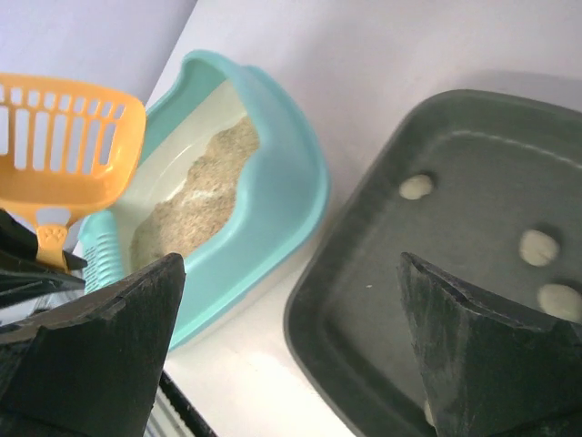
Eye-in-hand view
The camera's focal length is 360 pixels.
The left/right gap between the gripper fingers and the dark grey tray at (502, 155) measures 0.231 m right.
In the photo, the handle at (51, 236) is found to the left of the gripper.
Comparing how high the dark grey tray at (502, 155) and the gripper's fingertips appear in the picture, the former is higher.
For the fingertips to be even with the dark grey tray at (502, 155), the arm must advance 0.213 m.
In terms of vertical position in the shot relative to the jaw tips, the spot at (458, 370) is further down.
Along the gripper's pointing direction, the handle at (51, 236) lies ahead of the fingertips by 0.086 m.
